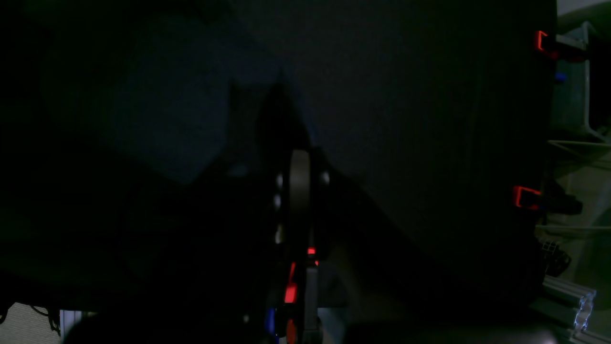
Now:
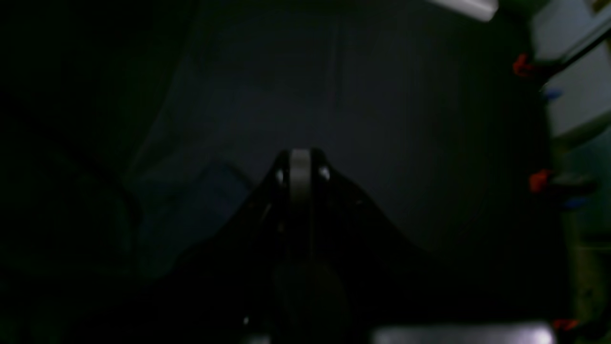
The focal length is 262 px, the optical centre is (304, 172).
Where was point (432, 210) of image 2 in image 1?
[447, 72]
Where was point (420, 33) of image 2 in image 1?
out of view
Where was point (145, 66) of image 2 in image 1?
out of view
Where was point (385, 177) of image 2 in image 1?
[401, 23]
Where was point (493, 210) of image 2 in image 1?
[507, 81]
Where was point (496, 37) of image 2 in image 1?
out of view
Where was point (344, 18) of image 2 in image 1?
out of view
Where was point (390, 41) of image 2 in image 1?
out of view
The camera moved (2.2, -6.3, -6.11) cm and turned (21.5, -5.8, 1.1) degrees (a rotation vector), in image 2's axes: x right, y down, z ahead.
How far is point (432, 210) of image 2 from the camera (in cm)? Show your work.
Same point in image 1: (447, 72)
Lens distortion: small
Corrected for the turn = (447, 72) rotated by (-21.5, 5.8, -1.1) degrees = (471, 169)
Shift in y = 169 - 210 = -41 px
Pixels from centre = 169 - 172 = -3 px
Depth = (focal length × move down - pixels from centre × move ahead) / shift = (262 × (-6.3) - (-3) × (-6.11)) / (-41) = (-1650.6 - 18.33) / (-41) = -1668.93 / (-41) = 40.7 cm
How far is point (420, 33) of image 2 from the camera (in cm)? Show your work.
Same point in image 1: out of view, so can't triangulate
Depth ≈ 49.9 cm
